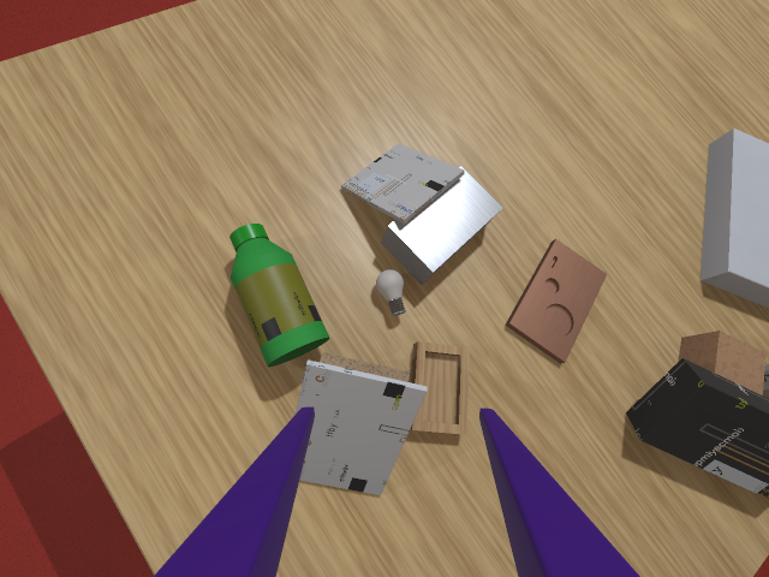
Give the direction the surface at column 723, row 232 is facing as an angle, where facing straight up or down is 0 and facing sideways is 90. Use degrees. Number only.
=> 89
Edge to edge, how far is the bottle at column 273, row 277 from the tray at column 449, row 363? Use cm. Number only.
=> 7.9
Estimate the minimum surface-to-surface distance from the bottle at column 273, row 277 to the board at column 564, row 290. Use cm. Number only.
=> 17.6
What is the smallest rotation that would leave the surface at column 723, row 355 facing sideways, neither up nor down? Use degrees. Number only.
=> 90
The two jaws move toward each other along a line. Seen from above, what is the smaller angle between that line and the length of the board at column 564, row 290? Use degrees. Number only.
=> 57
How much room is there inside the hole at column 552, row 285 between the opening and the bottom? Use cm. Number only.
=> 0.5
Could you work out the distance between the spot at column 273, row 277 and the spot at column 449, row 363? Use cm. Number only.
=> 17.6
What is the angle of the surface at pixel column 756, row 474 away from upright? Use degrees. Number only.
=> 43
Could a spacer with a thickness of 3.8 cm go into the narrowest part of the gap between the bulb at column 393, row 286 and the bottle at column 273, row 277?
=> yes
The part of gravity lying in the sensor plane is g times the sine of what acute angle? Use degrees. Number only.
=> 19
